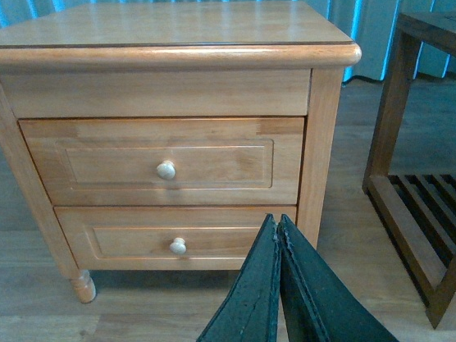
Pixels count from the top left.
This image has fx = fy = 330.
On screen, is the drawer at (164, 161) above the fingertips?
yes

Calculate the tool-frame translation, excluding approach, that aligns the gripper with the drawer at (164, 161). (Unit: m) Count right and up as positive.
-0.116, -0.168

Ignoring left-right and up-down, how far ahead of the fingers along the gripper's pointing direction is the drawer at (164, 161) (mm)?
301

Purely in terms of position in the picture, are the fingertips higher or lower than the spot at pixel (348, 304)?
higher

